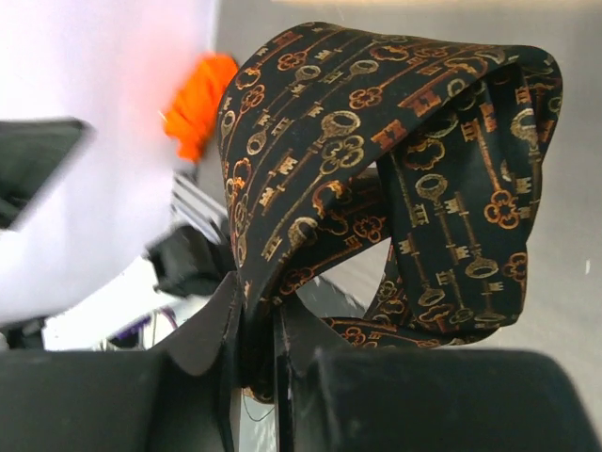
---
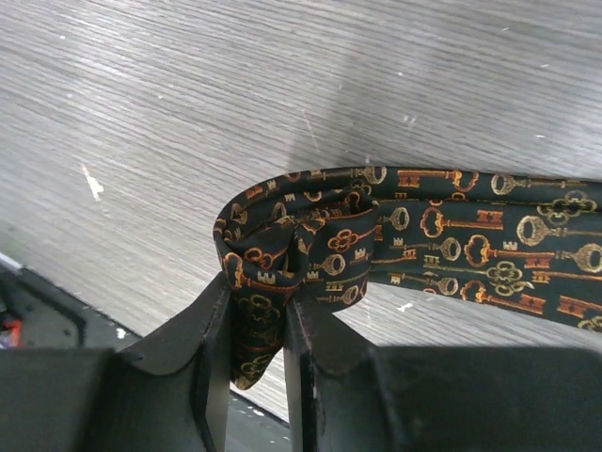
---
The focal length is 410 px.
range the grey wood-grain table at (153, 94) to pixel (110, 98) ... 3.0 centimeters
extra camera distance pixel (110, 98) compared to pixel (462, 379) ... 17.6 centimeters
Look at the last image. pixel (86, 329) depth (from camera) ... 29.3 centimeters
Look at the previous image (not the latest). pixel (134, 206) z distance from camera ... 76.7 centimeters
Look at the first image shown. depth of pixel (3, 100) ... 57.0 centimeters
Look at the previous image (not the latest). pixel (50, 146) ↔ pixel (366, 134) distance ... 26.3 centimeters
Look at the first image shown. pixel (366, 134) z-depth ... 9.3 centimeters
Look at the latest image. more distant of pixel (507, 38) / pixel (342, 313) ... Pixel (342, 313)
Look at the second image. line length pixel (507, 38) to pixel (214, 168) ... 13.2 centimeters
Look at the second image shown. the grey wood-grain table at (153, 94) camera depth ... 19.9 centimeters
